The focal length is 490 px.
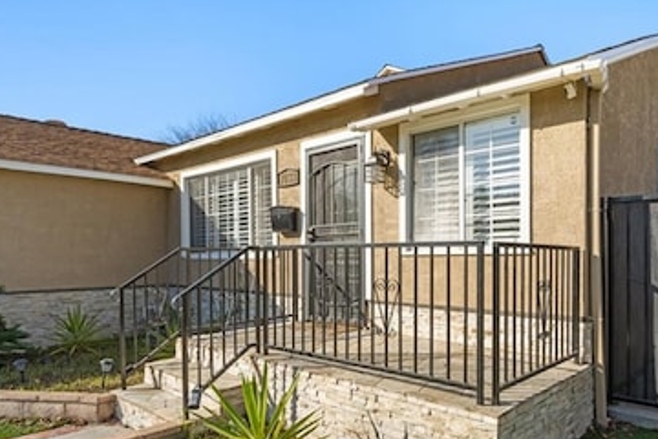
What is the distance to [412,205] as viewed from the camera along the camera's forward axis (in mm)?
5822

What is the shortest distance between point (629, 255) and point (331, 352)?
2903mm

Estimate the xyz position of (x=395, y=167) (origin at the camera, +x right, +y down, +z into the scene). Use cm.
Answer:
(84, -62, 597)

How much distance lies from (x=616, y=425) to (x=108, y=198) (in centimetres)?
947

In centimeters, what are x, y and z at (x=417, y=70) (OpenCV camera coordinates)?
(119, -192, 648)

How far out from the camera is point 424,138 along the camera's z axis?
5.77 m

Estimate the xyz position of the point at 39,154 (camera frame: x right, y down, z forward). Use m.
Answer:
(-5.18, -1.12, 9.74)

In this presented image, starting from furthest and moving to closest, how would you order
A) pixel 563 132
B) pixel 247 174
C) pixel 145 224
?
pixel 145 224
pixel 247 174
pixel 563 132

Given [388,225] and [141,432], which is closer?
[141,432]

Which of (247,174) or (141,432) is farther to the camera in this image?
(247,174)

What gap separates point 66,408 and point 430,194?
4.45 m

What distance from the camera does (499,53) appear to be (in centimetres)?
728

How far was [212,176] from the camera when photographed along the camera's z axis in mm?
9463

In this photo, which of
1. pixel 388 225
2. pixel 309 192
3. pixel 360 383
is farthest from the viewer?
pixel 309 192

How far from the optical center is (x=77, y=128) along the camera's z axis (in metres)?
12.3

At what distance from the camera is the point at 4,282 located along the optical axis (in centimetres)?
903

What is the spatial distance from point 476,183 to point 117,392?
4366 millimetres

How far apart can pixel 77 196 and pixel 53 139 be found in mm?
1889

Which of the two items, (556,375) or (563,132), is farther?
(563,132)

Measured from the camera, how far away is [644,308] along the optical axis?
13.3 feet

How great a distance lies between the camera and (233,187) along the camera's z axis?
8.96 metres

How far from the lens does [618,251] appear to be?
4.23 metres

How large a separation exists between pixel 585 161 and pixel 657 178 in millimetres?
2545
